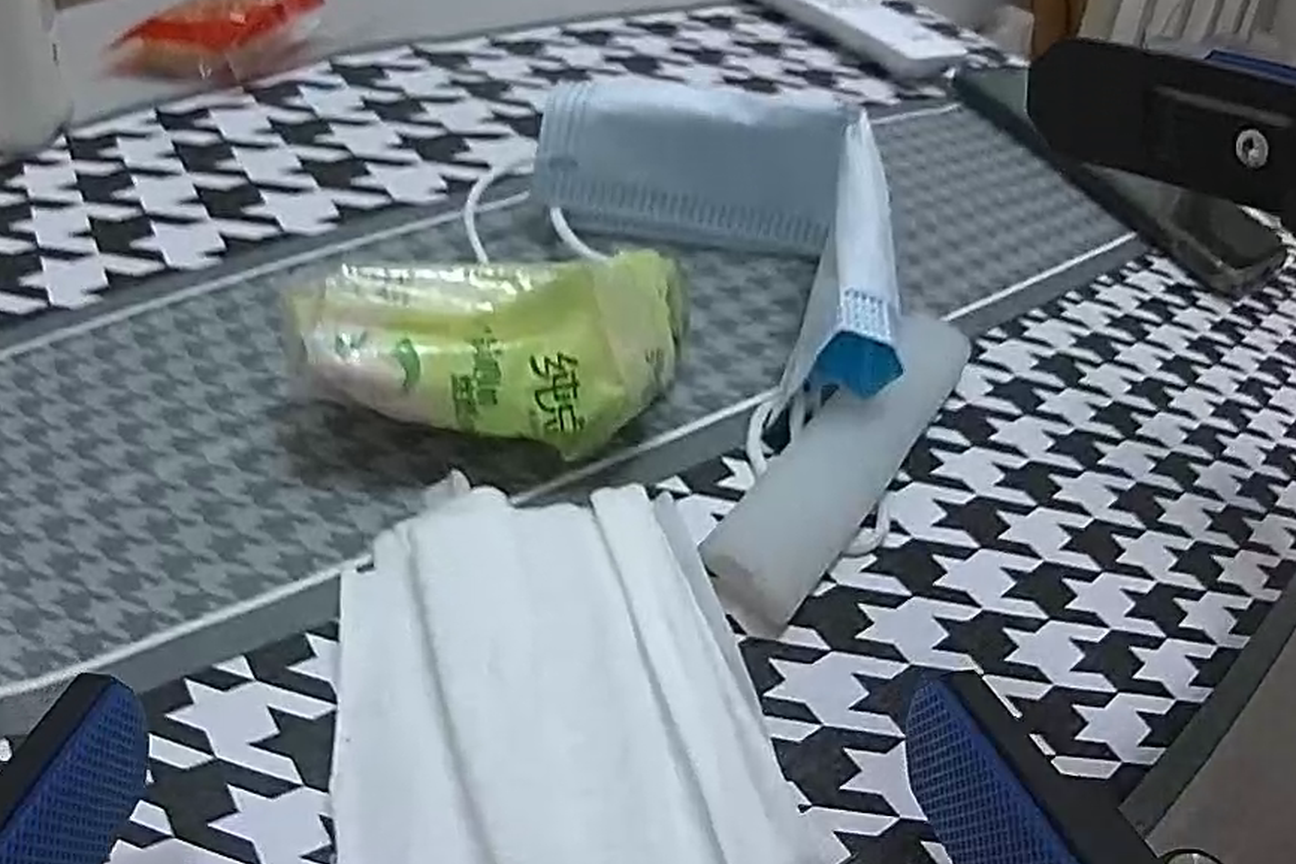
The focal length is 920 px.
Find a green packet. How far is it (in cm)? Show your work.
Location: (546, 352)
Edges: (294, 370), (678, 350)
Apparent size = √((678 - 294)² + (370 - 350)²) = 385 px
Actual size ≈ 7.9 cm
Distance = focal length · actual size / apparent size = 920 · 7.9 / 385 = 18.9 cm
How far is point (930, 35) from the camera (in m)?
0.386
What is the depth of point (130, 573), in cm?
17.3
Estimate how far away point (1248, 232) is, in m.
0.293
